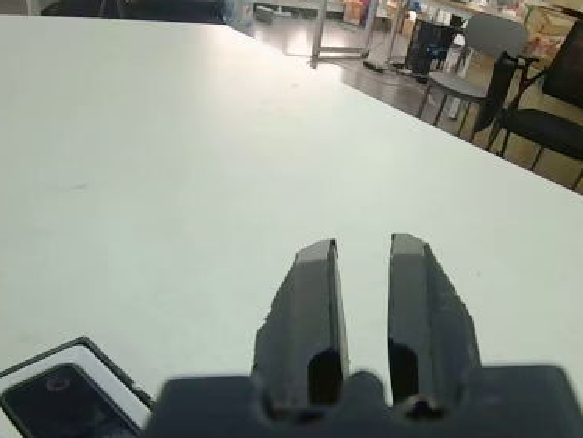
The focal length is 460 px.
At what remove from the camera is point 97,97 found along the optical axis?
52.5 centimetres

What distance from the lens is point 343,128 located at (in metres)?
0.598

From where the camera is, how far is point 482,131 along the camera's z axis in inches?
104.27

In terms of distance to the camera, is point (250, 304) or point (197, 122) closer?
point (250, 304)

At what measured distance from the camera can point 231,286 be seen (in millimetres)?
290

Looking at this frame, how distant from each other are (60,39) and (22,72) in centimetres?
16.1

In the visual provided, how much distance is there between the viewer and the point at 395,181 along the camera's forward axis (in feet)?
1.575

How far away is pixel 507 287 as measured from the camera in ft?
1.111

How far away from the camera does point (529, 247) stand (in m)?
0.402

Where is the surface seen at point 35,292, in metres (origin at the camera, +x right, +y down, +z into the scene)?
(-0.130, 0.039, 0.262)

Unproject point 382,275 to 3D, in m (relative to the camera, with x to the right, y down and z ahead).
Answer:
(0.065, 0.040, 0.326)

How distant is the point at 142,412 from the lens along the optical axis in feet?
0.593

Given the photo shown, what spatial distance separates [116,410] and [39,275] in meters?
0.121

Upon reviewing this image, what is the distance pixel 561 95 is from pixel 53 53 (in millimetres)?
2526

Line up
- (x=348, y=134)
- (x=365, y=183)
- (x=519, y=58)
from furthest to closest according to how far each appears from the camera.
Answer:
1. (x=519, y=58)
2. (x=348, y=134)
3. (x=365, y=183)

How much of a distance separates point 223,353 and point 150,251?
97 millimetres

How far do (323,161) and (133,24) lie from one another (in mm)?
530

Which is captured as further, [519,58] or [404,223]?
[519,58]

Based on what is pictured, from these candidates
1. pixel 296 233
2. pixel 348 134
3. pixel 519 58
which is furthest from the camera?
pixel 519 58

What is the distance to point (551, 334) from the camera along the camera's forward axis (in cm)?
29.4

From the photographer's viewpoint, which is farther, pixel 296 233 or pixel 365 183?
pixel 365 183

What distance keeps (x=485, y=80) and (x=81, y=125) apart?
2559 mm

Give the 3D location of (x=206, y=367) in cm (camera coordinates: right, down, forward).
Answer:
(-4.2, 7.3, 23.2)
